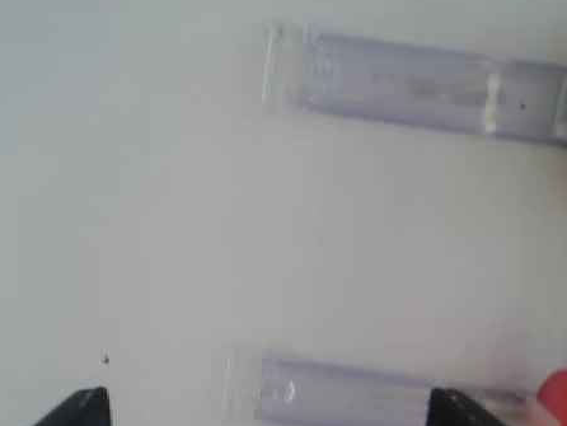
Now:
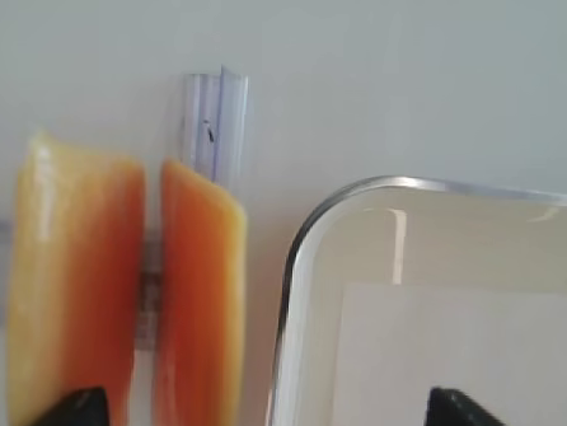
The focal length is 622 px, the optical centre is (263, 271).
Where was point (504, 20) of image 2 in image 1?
out of view
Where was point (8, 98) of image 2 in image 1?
out of view
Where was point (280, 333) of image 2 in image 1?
out of view
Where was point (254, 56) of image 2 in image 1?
out of view
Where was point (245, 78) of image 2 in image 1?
out of view
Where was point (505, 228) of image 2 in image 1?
out of view
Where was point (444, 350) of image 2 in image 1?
out of view
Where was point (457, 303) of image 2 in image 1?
out of view
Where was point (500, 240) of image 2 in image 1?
out of view
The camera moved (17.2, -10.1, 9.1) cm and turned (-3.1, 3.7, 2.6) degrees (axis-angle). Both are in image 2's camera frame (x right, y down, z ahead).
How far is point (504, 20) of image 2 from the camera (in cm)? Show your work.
Same point in image 1: out of view, so can't triangulate
Depth by eye ≈ 18.9 cm
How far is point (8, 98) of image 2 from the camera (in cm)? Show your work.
Same point in image 1: out of view, so can't triangulate
Depth by eye ≈ 19.2 cm
